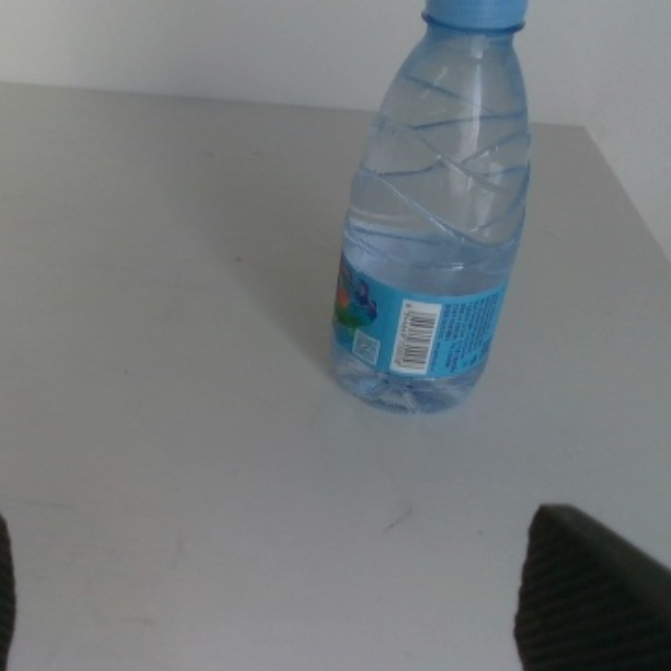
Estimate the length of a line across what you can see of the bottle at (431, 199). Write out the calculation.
Physical span ≈ 6.0 cm
Opposite edges: (352, 184), (522, 218)
Apparent span = sqrt((522 - 352)^2 + (218 - 184)^2) = 173 px
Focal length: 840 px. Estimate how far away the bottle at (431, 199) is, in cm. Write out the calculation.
Distance = focal length * physical span / apparent span = 840 * 6.0 / 173 = 29.1 cm
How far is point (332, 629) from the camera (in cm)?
26.1
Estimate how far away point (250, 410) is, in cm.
34.4
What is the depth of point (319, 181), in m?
0.524
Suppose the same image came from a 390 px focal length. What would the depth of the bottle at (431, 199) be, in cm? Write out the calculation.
Distance = focal length * physical span / apparent span = 390 * 6.0 / 173 = 13.5 cm
